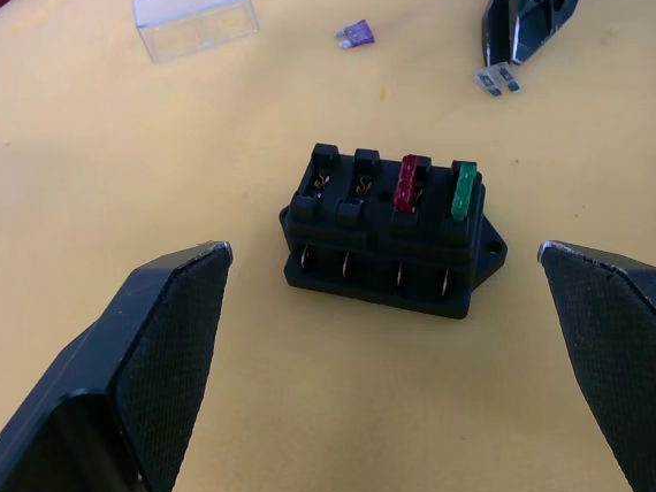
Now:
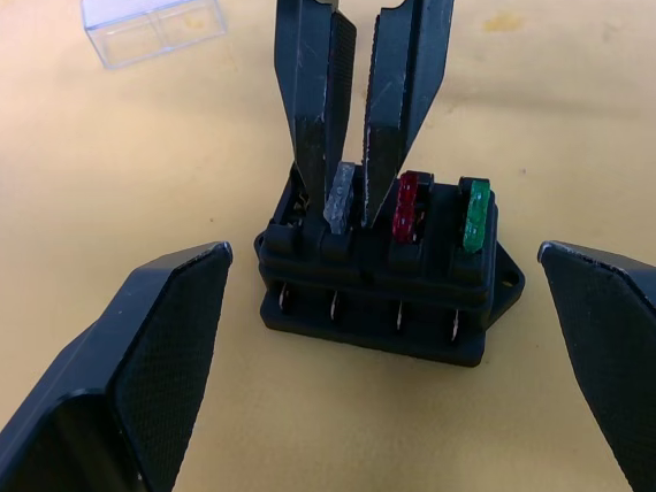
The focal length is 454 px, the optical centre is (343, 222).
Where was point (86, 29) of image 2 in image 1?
[137, 26]
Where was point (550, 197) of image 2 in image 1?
[538, 183]
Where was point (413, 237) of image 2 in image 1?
[412, 209]
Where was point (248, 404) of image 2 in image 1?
[272, 342]
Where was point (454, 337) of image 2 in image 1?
[443, 292]
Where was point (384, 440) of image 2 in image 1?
[383, 374]
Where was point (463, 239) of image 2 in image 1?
[451, 209]
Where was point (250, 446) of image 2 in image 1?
[273, 374]
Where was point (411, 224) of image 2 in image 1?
[409, 196]
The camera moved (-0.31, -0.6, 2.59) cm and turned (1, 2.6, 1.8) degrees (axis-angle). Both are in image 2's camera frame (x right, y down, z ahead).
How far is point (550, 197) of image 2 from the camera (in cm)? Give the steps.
Match in image 1: (538, 183)
Lens distortion: small
With the camera's turn undone = (538, 183) rotated by (-1, -2.6, -1.8) degrees = (513, 186)
Disparity in x = 513 - 550 = -37 px
Pixels from centre = 513 - 343 = 170 px
Depth = (focal length · move right - pixels from centre · move ahead) / disparity = (454 · (-0.31) - 170 · 2.59) / (-37) = (-140.74 - 440.3) / (-37) = -581.04 / (-37) = 15.7 cm
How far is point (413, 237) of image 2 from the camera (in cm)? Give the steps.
Match in image 1: (412, 209)
Lens distortion: small
With the camera's turn undone = (412, 209) rotated by (-1, -2.6, -1.8) degrees = (391, 215)
Disparity in x = 391 - 413 = -22 px
Pixels from centre = 391 - 343 = 48 px
Depth = (focal length · move right - pixels from centre · move ahead) / disparity = (454 · (-0.31) - 48 · 2.59) / (-22) = (-140.74 - 124.32) / (-22) = -265.06 / (-22) = 12.0 cm
